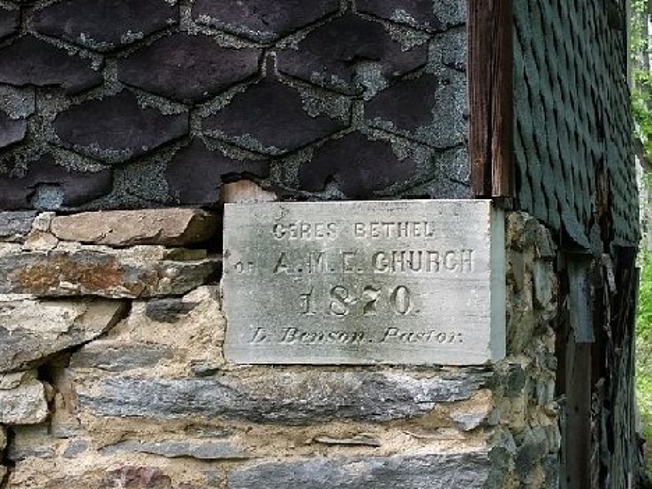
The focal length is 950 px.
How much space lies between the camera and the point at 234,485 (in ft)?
7.49

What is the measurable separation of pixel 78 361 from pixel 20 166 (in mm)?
522

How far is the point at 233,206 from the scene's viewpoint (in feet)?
7.71

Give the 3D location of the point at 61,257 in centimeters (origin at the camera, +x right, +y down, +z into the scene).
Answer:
(-66, 3, 240)

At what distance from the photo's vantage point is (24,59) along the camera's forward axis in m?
2.46

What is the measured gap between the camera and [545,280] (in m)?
2.98

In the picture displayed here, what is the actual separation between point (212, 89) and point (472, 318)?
864 mm

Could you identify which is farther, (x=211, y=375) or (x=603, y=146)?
(x=603, y=146)

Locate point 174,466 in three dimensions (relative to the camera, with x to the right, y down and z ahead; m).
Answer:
(-0.37, 0.54, 2.32)

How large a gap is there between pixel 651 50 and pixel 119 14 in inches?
733

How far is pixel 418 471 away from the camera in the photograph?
7.18ft

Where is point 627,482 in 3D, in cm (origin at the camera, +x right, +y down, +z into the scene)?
(208, 164, 639)

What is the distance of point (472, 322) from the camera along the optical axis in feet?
7.18

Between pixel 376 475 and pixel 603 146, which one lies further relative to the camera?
pixel 603 146

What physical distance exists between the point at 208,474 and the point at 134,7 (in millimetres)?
1182

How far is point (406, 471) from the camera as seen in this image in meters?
2.20

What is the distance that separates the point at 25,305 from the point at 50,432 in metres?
0.32

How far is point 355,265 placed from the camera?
226cm

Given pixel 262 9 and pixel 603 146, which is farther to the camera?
pixel 603 146

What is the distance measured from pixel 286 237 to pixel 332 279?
154 millimetres

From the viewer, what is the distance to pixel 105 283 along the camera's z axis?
2378 mm
